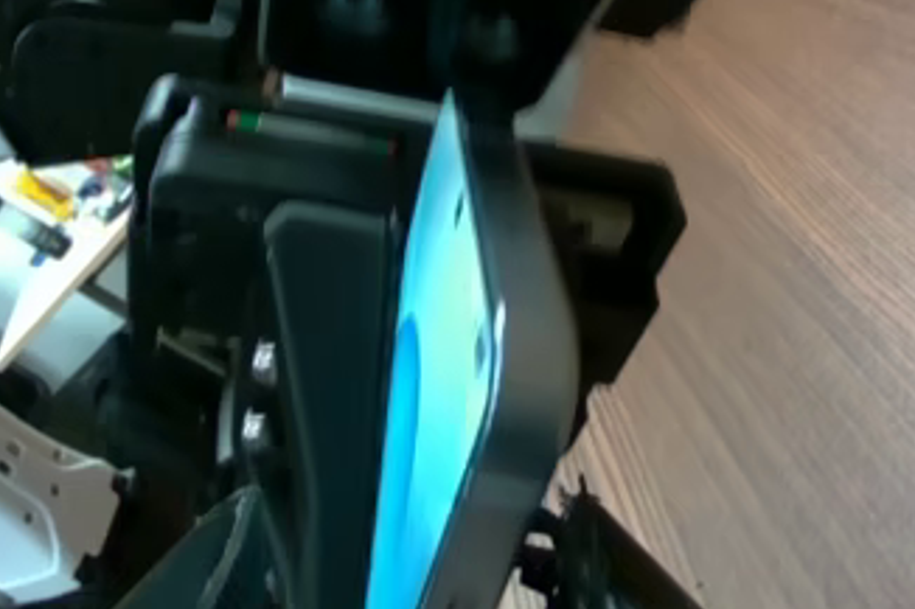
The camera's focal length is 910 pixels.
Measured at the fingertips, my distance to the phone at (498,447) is 1.2 in.
